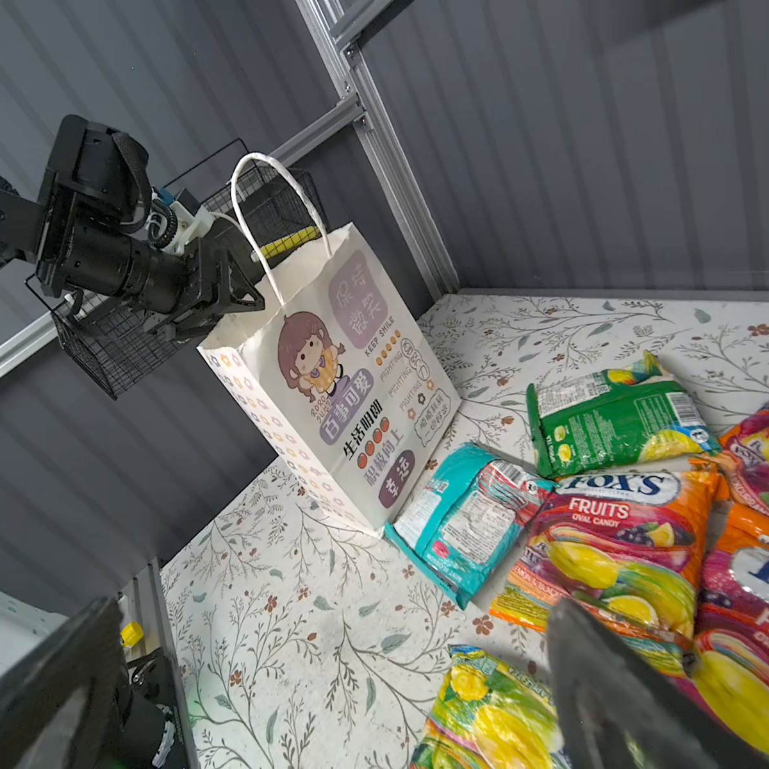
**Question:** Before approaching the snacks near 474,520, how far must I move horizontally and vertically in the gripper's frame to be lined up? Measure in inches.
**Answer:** Right by 5in / down by 8in

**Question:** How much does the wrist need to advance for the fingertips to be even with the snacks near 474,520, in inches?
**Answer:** 10in

